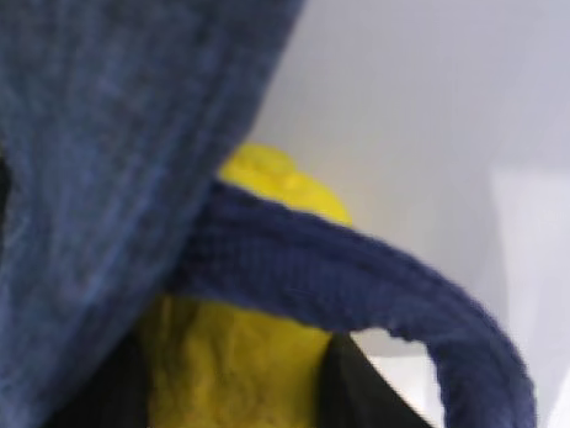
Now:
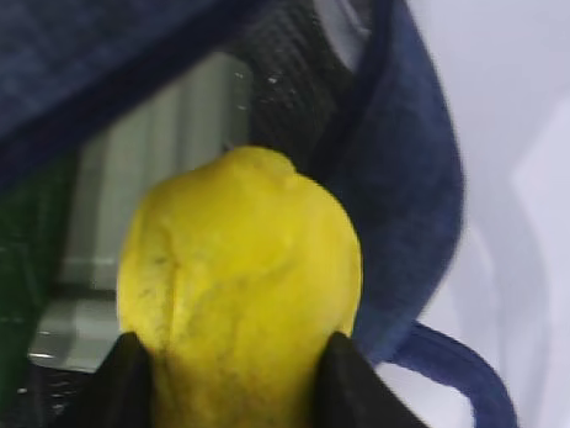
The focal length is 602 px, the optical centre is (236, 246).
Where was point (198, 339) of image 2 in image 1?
moved
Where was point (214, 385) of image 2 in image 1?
moved
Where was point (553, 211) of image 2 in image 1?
out of view
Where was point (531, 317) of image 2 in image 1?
out of view
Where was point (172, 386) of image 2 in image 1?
moved
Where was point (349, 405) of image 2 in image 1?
on the gripper
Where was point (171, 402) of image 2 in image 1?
moved
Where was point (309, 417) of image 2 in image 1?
on the gripper
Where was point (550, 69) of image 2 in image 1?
out of view
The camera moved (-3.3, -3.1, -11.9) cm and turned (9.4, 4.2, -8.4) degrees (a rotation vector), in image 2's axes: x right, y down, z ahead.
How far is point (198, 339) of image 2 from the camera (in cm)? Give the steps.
In image 1: it moved, so can't triangulate
Depth by eye ≈ 9.9 cm
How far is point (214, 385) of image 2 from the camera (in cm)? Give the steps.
In image 1: it moved, so can't triangulate
Depth by eye ≈ 10.1 cm
